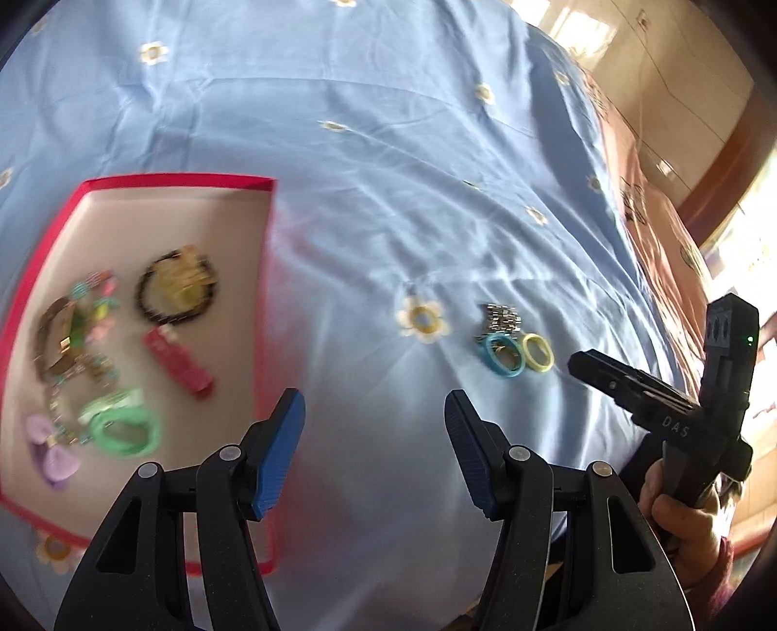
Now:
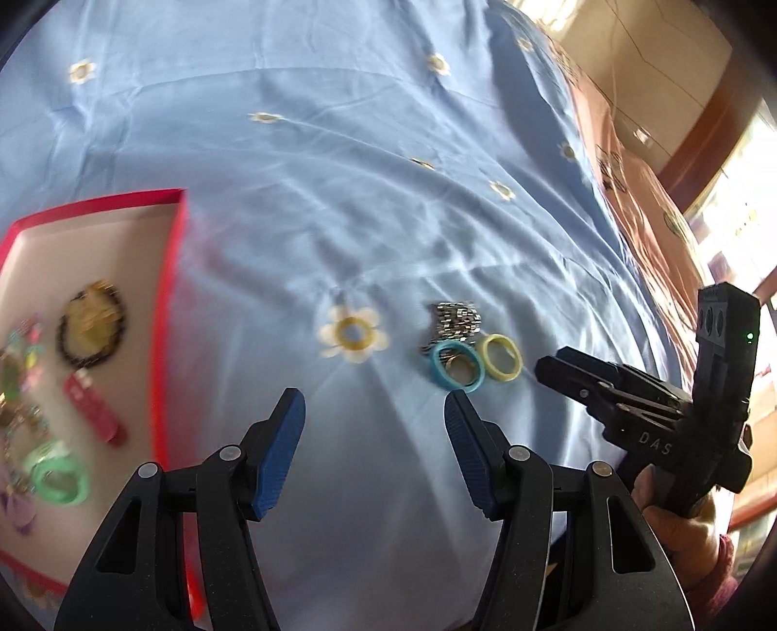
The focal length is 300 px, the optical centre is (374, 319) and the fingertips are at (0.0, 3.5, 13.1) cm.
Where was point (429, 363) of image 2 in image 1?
[483, 350]
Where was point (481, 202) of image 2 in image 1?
[522, 224]
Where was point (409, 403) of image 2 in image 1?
[468, 379]
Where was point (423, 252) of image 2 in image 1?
[475, 261]
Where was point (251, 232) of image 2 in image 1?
[334, 226]
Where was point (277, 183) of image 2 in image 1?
[353, 187]
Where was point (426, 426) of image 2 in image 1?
[481, 399]
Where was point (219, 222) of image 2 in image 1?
[304, 214]
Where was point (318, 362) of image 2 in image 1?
[397, 339]
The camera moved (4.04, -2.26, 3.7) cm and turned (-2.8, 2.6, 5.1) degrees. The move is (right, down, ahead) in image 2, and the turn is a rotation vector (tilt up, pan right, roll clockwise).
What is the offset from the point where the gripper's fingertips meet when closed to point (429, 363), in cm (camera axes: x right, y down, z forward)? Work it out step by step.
Match in image 1: (483, 350)
Lens distortion: too large to triangulate
Depth by eye ≈ 19.4 cm
Right of the camera = (x - centre x) * depth / focal length = (429 - 374) * 19.4 / 300 = 3.6 cm
Down from the camera = (y - centre y) * depth / focal length = (363 - 319) * 19.4 / 300 = 2.8 cm
From the fingertips = (right, down, depth) - fingertips = (3.6, 2.8, 19.4) - (0.0, 3.5, 13.1) = (3.6, -0.7, 6.3) cm
If I closed now, would that point be between the fingertips? no
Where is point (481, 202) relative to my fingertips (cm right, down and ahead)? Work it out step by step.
Match in image 1: (522, 224)
Lens distortion: too large to triangulate
Depth by eye ≈ 29.5 cm
Right of the camera ≈ 11.7 cm
Down from the camera ≈ -12.8 cm
From the fingertips = (right, down, depth) - fingertips = (11.7, -12.8, 29.5) - (0.0, 3.5, 13.1) = (11.7, -16.3, 16.4) cm
If I closed now, would that point be between the fingertips? no
